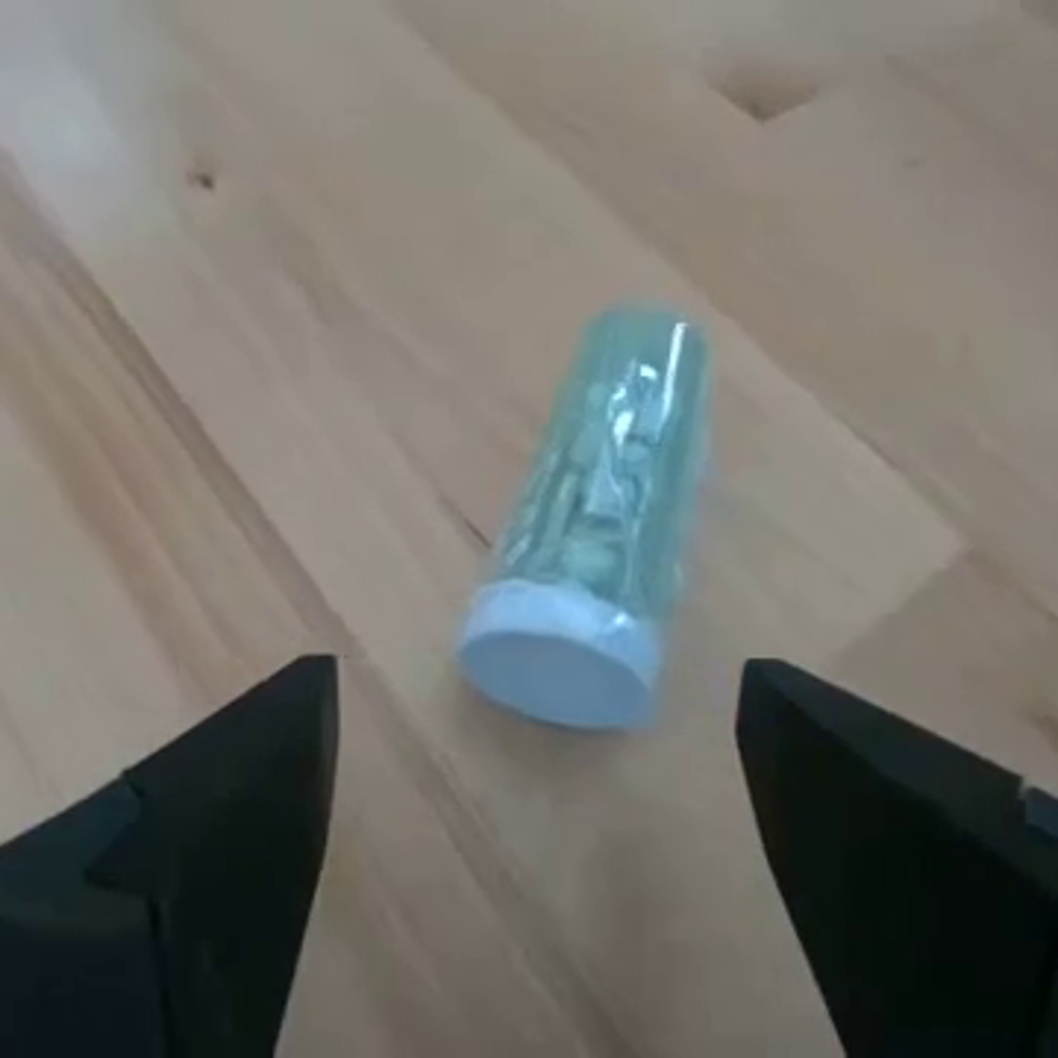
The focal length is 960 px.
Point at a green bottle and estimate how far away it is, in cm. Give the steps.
Position in the image: (595, 504)
Endpoints: (522, 499), (685, 534)
Size in pixels = √((685 - 522)² + (534 - 499)²) = 167 px
Actual size ≈ 2.4 cm
Distance = focal length · actual size / size in pixels = 960 · 2.4 / 167 = 13.8 cm
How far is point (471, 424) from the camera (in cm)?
16.5
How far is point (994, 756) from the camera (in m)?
0.140
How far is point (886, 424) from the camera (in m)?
0.170
